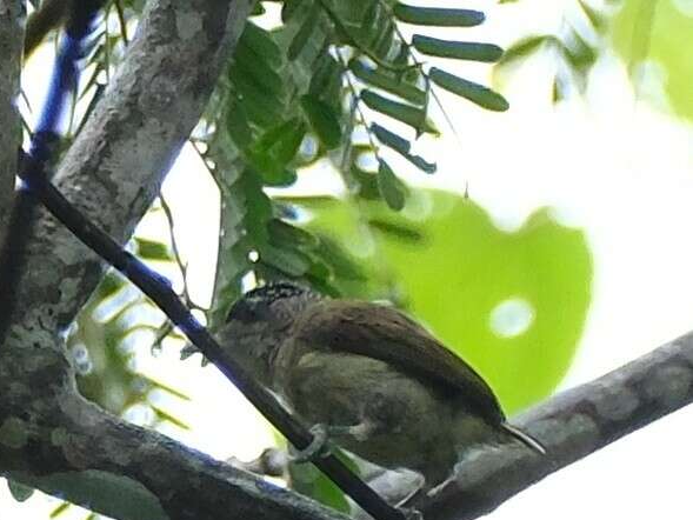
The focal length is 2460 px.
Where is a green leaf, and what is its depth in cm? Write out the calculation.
Location: (478, 282)
Edges: (301, 200), (577, 341)
Apparent size = sqrt((577 - 301)^2 + (341 - 200)^2) = 310 px
Actual size: about 9.0 cm
Distance from the camera = focal length * actual size / apparent size = 2460 * 9.0 / 310 = 71.4 cm
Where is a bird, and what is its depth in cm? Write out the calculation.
Location: (367, 379)
Edges: (231, 311), (541, 454)
Apparent size = sqrt((541 - 231)^2 + (454 - 311)^2) = 341 px
Actual size: about 8.3 cm
Distance from the camera = focal length * actual size / apparent size = 2460 * 8.3 / 341 = 59.9 cm
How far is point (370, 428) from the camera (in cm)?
58.8
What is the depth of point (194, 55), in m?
0.489
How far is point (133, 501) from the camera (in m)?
0.451
